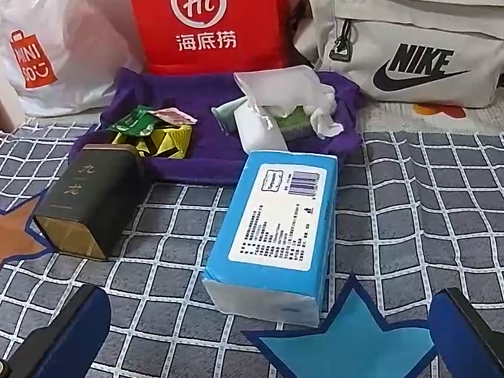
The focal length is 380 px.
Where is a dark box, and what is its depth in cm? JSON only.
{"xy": [84, 212], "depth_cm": 33.5}
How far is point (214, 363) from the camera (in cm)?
27.9
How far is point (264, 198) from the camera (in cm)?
33.6
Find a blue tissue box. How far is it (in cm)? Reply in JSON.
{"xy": [267, 263], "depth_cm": 28.7}
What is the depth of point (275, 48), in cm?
54.6
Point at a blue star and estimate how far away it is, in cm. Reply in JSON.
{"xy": [350, 372], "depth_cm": 26.3}
